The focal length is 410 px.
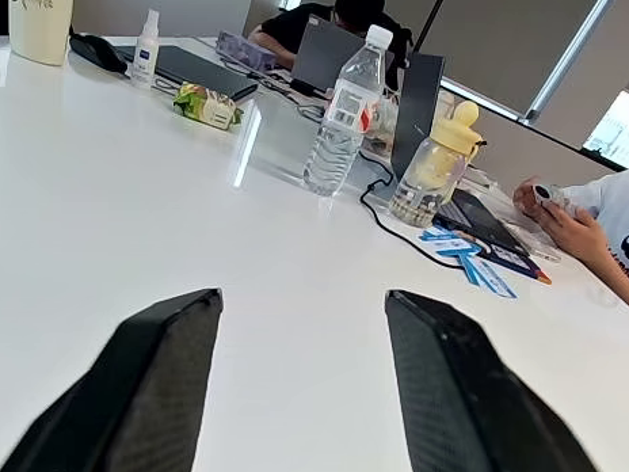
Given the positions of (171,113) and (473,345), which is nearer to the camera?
(473,345)

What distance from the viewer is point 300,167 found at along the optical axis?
0.722 metres

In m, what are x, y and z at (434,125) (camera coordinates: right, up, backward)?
(0.193, 0.175, -0.683)

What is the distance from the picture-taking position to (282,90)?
1.333 meters

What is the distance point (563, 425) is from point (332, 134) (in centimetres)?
58.5

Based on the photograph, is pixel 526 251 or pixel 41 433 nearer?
pixel 41 433

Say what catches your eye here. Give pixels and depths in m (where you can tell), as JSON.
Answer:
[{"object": "see-through flask", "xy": [437, 172]}, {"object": "dark laptop", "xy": [320, 59]}, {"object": "pale patterned tub", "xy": [42, 3], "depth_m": 0.604}, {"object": "clear ribbed plastic bottle", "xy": [339, 111]}, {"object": "crinkled green packet", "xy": [206, 106], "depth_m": 0.716}]

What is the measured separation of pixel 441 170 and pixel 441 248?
12.7cm

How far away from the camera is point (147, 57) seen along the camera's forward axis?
75.3 centimetres

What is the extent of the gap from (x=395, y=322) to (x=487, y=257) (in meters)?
0.663

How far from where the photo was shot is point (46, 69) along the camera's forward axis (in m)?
0.639

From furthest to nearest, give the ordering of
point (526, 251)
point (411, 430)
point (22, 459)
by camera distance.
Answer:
point (526, 251)
point (411, 430)
point (22, 459)

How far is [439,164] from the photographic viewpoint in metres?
0.667

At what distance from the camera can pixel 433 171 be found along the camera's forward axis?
0.672m

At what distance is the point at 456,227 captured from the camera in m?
0.780

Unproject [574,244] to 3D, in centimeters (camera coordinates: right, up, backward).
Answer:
(59.4, -2.2, -94.2)

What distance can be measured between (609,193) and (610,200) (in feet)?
0.081

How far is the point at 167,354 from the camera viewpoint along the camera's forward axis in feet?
0.221
